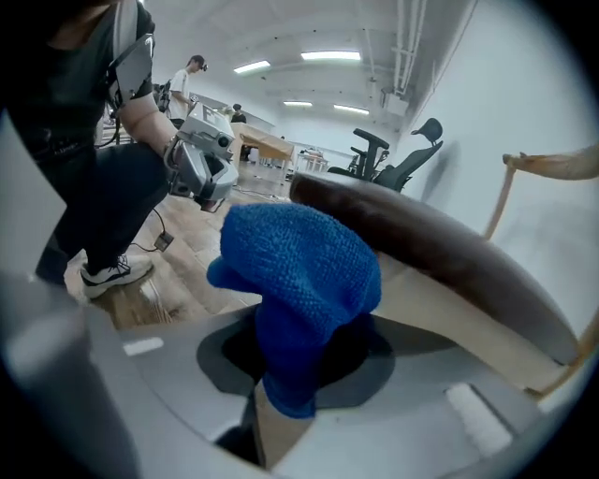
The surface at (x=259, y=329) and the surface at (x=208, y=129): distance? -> 27.8cm.
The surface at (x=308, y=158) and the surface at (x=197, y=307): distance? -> 437.7cm.
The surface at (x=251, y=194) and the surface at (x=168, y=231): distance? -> 106.1cm.
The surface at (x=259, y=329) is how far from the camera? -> 6.6cm.
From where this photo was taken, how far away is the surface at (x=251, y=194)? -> 155.4cm.
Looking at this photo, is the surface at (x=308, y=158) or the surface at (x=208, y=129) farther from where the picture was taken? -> The surface at (x=308, y=158).
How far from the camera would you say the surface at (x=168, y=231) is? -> 60.1cm.
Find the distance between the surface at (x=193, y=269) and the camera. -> 46.3cm.
